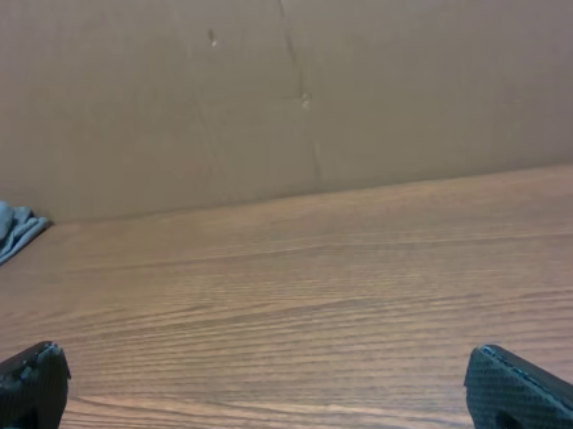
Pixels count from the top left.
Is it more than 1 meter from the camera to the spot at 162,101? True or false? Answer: False
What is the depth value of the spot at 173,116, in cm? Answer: Its depth is about 63.3 centimeters.
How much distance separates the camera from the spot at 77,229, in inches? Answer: Close to 29.0 inches.
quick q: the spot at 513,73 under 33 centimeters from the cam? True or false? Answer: False
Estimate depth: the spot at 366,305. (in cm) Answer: The camera is 40.1 centimeters from the spot at 366,305.
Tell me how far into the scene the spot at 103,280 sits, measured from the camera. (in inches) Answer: It's about 21.5 inches away.
